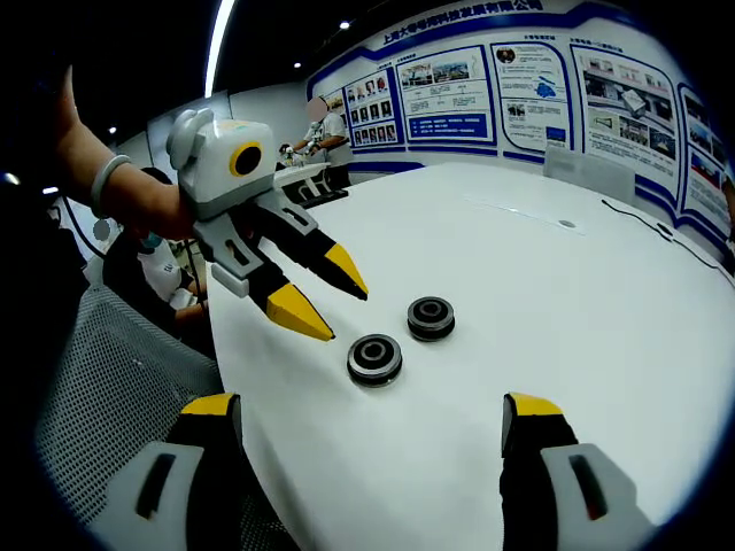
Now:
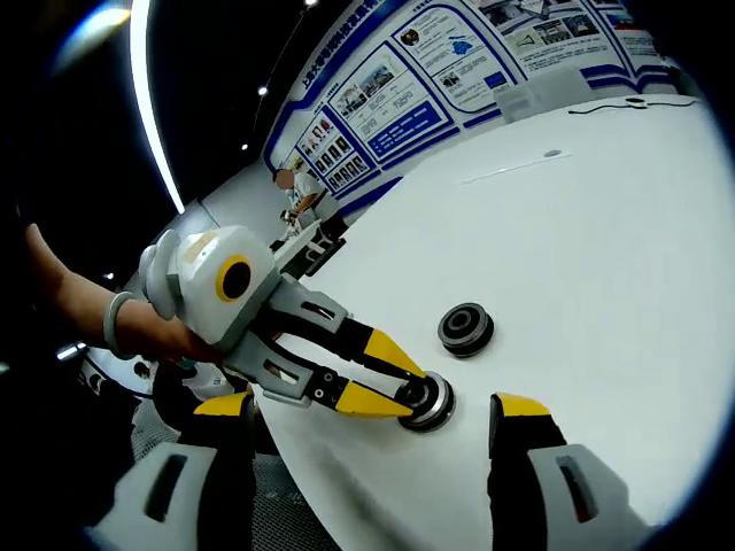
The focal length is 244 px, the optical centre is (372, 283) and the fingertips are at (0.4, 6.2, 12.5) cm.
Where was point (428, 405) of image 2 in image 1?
[377, 364]
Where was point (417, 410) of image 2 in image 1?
[366, 363]
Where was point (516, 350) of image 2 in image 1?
[469, 351]
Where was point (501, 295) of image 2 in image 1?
[469, 306]
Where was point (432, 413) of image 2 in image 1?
[377, 373]
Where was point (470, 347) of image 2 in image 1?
[429, 333]
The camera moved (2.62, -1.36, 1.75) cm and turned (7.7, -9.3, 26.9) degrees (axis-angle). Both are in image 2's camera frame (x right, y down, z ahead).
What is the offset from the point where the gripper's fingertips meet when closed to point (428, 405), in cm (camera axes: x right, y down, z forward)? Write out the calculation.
Match in image 1: (377, 364)
Lens distortion: too large to triangulate
Estimated depth: about 13.8 cm
Right of the camera: about 3.5 cm
Down from the camera: about 7.7 cm
Offset = (right, down, depth) - fingertips = (3.5, 7.7, 13.8) - (0.4, 6.2, 12.5) = (3.1, 1.5, 1.3) cm
If I closed now, would that point be between the fingertips? maybe
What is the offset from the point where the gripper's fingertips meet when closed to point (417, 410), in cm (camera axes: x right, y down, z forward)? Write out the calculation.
Match in image 1: (366, 363)
Lens distortion: too large to triangulate
Estimated depth: about 13.9 cm
Right of the camera: about 2.9 cm
Down from the camera: about 8.1 cm
Offset = (right, down, depth) - fingertips = (2.9, 8.1, 13.9) - (0.4, 6.2, 12.5) = (2.5, 1.9, 1.4) cm
If I closed now, would that point be between the fingertips? no
